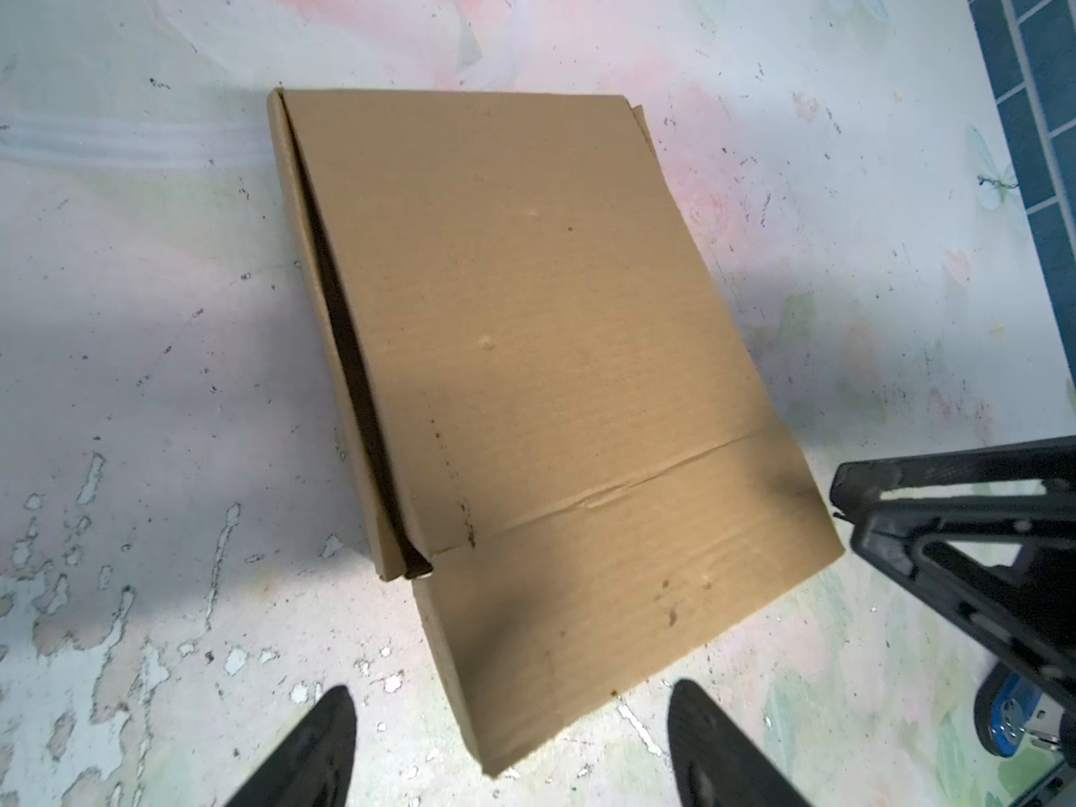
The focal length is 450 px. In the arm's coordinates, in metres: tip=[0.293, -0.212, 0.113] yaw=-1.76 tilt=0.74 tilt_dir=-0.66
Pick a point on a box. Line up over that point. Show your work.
Box: pixel (591, 502)
Going straight down, the gripper lands at: (463, 666)
Gap right in the image: about 0.042 m
Gap up in the image: about 0.041 m
Image right, in the arm's axes = (cos(yaw), sin(yaw)) = (cos(-1.76), sin(-1.76)) = (-0.188, -0.982)
Image up, in the arm's axes = (-sin(yaw), cos(yaw)) = (0.982, -0.188)
Move = gap right * image right + gap up * image up = 0.042 * (-0.188, -0.982) + 0.041 * (0.982, -0.188) = (0.032, -0.049) m
New position = tip + move = (0.293, -0.212) + (0.032, -0.049) = (0.325, -0.261) m
Distance to move = sqrt(0.032^2 + (-0.049)^2) = 0.059 m
Lined up to begin with (within 0.02 m)? 0.059 >= 0.02, so no
